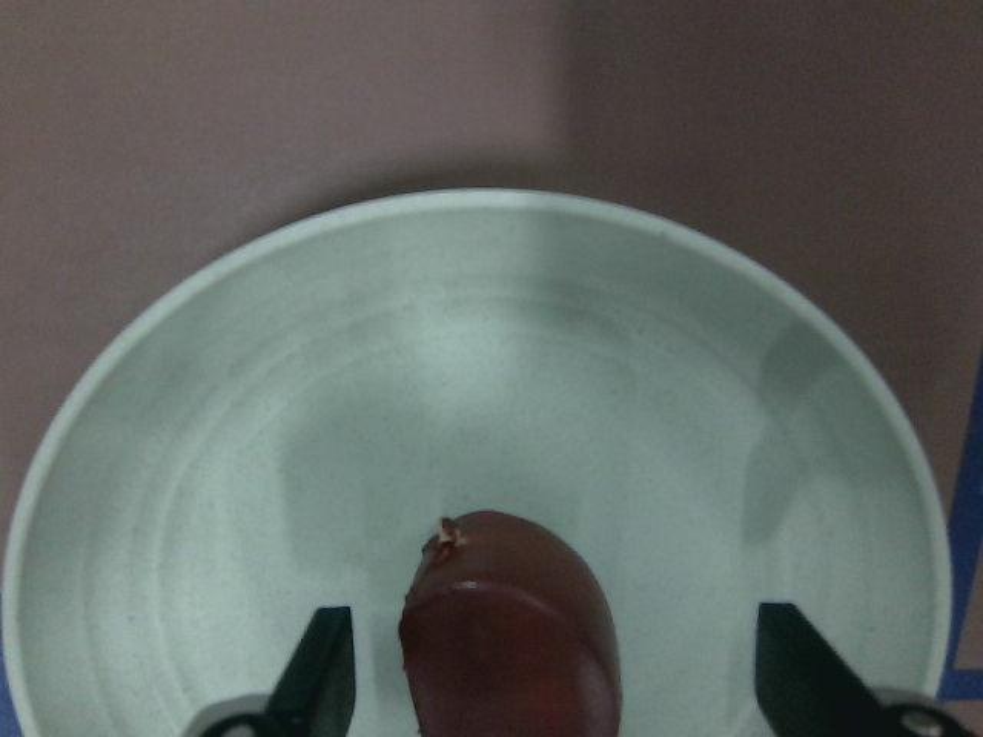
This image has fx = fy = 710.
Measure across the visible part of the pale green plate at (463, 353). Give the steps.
Real span ≈ 17.4 cm
Edges: (31, 463), (926, 463)
Apparent span = 926 - 31 = 895 px
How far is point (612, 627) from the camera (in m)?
0.16
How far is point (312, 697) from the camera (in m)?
0.12
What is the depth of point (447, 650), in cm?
13.3
